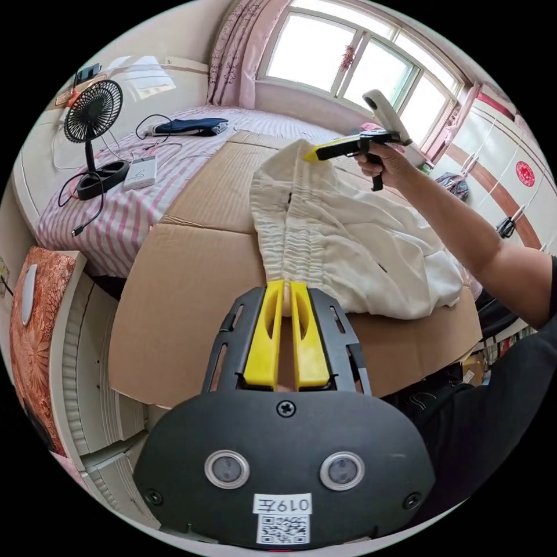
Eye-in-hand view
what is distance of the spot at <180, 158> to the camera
375 mm, roughly.
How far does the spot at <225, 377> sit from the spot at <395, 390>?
Roughly 292 mm.
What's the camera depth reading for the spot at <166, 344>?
158 mm from the camera.
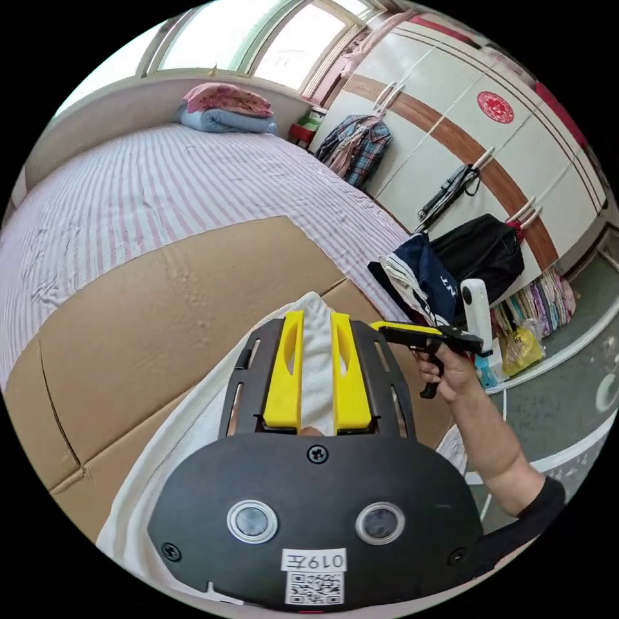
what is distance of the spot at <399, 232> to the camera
843 mm, roughly.
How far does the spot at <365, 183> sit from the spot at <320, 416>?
Roughly 1845 mm.
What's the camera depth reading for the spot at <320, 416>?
251 mm from the camera.
